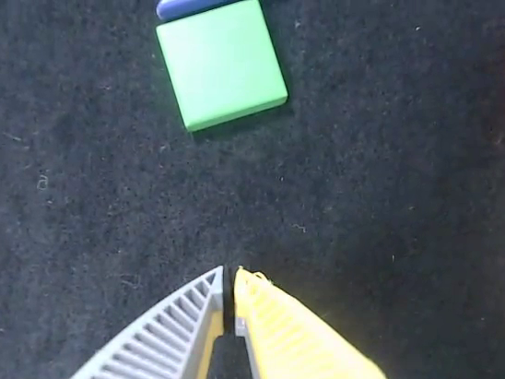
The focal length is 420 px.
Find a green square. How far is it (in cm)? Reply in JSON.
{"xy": [221, 63], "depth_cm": 15.0}
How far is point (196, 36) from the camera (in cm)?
15.0
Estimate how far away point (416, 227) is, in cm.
15.5
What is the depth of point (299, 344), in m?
0.100
